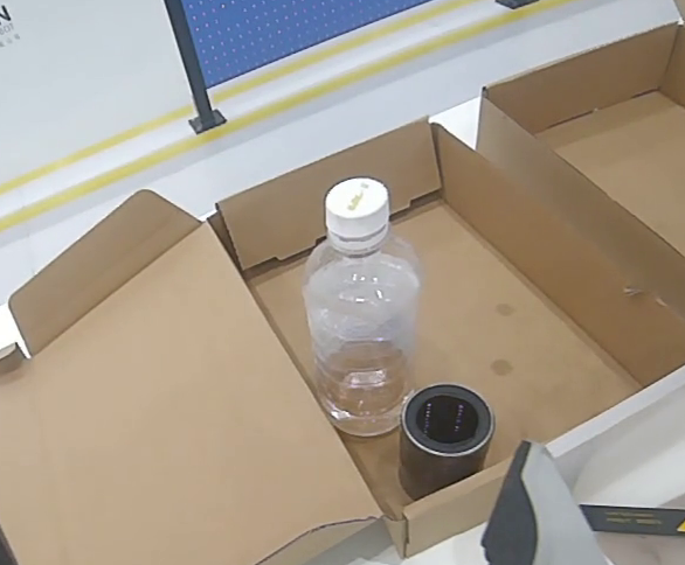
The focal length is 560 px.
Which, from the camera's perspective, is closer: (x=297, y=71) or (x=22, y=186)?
(x=22, y=186)

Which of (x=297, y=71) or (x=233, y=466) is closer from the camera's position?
(x=233, y=466)

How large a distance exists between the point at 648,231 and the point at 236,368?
11.57 inches

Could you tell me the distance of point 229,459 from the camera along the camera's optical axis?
337 mm

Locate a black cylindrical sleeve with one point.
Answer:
(444, 443)

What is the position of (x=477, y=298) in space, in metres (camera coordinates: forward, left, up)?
(0.483, -0.107, -0.014)

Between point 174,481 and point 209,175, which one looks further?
point 209,175

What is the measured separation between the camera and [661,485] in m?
0.36

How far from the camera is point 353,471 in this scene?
1.009 feet

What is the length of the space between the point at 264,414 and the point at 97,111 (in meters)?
2.26

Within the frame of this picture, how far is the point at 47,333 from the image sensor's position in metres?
0.47

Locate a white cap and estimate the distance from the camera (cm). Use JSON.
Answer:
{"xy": [359, 211], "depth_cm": 28.3}

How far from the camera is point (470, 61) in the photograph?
8.123ft

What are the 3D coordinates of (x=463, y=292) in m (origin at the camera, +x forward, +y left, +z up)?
(0.488, -0.097, -0.010)

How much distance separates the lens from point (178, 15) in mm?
2221

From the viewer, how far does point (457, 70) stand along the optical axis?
7.986ft

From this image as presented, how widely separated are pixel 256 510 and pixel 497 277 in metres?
0.29

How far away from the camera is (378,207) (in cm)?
28.5

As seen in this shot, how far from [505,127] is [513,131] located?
0.01 meters
